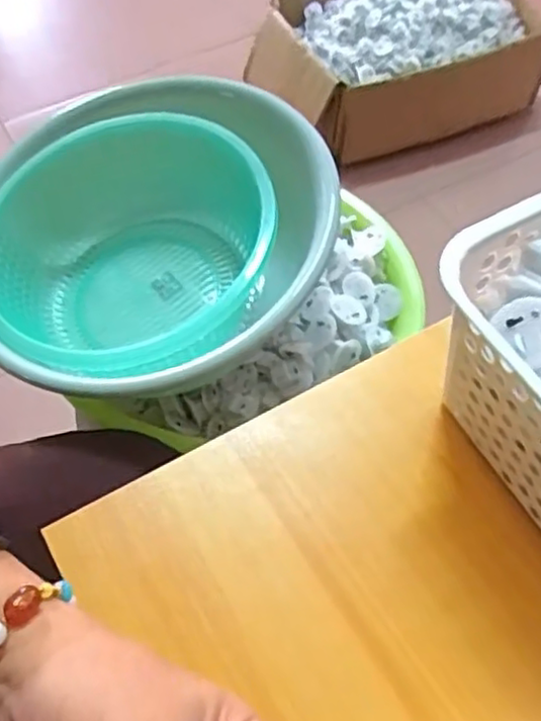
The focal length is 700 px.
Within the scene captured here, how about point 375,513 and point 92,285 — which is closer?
point 375,513

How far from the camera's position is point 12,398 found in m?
1.04

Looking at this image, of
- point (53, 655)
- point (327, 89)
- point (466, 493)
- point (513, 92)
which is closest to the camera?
point (53, 655)

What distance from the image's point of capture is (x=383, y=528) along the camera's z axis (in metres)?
0.37

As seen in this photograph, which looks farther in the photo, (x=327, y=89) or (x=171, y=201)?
(x=327, y=89)

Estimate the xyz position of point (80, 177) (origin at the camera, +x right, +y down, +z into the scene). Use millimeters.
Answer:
(-168, -160, 608)

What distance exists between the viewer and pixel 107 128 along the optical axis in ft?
1.94

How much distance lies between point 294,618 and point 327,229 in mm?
276

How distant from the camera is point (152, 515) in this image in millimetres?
369

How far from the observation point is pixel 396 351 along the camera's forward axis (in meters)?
0.44

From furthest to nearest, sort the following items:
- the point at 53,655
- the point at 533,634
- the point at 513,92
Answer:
the point at 513,92 > the point at 533,634 > the point at 53,655

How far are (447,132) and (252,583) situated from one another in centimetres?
128.0

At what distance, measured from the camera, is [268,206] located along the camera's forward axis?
20.50 inches

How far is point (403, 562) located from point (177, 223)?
396 mm

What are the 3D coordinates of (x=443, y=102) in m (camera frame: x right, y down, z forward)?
(0.318, -0.483, 1.401)

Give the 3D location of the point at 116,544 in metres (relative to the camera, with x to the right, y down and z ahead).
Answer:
(-0.083, 0.099, 0.361)

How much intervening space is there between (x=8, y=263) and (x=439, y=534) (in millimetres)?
390

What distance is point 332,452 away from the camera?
1.296 ft

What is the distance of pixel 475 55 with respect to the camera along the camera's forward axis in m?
1.37

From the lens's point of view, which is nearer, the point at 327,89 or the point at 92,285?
the point at 92,285

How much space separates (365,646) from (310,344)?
0.30 meters

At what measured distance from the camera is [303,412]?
1.339 feet

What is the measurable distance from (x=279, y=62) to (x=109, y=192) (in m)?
0.84
